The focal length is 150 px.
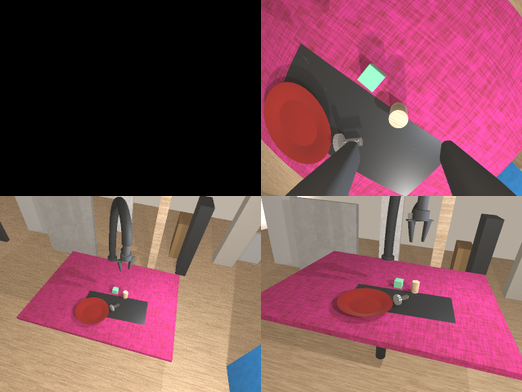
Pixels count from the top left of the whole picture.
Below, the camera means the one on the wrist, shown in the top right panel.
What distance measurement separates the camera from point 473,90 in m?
0.322

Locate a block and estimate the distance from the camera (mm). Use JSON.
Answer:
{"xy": [371, 77], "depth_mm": 288}

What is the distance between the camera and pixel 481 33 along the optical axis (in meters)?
0.291

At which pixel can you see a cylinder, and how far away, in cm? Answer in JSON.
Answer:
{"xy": [398, 115], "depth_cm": 28.4}

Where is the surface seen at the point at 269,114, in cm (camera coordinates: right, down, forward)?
(-35.2, 4.7, 34.7)

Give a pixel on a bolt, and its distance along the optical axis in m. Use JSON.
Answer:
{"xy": [340, 141], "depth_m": 0.334}

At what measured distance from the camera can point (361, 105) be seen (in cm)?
34.2

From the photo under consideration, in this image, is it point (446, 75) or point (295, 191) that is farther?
point (446, 75)

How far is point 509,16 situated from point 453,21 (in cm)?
17.0

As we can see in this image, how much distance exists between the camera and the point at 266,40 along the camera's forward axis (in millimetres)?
316

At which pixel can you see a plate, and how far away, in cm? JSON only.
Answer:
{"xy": [297, 123], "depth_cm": 35.9}

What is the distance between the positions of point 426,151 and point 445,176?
0.111 metres

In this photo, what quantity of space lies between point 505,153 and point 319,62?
56.6cm

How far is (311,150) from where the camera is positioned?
0.370 meters

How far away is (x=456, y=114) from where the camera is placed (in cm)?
33.7

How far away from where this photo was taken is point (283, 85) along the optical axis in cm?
32.0

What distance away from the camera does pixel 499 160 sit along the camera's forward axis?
363mm

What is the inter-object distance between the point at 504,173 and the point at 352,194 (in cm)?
134.4

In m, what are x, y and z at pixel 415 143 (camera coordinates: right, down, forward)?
(0.058, 0.110, 0.358)
